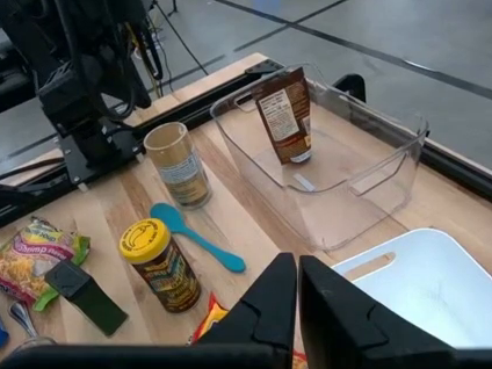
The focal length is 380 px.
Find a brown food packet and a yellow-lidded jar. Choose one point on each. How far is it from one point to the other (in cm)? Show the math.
Brown food packet: pixel (281, 93), depth ≈ 51.5 cm
Yellow-lidded jar: pixel (150, 250), depth ≈ 35.3 cm
Gap across the image ≈ 23.5 cm
Depth gap = 51.5 - 35.3 = 16.2 cm
Straight-line distance = √(gap across the image² + depth gap²) = √(23.5² + 16.2²) = 28.5 cm
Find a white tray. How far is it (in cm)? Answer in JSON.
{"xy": [433, 286], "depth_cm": 36.3}
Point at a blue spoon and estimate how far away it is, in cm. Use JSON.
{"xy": [234, 267], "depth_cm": 44.9}
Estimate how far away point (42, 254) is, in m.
0.484
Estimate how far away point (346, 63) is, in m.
2.765
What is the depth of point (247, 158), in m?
0.491
